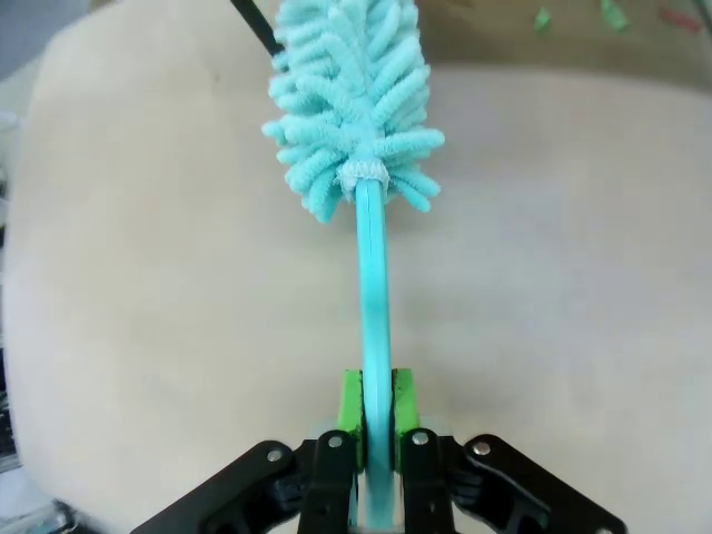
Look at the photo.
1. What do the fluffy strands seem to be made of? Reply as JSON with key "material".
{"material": "microfiber fabric"}
2. What depth would a depth sensor at the camera report for the duster seen at (357, 89)?
around 5.0 inches
3. Tell me the distance from the camera to the surface at (606, 169).
around 9.5 inches
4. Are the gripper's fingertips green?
Yes, bright green.
5. What's the z-distance of the surface at (60, 429) from the camera?
around 12.8 inches
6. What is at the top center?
It is the fluffy head of a turquoise duster.
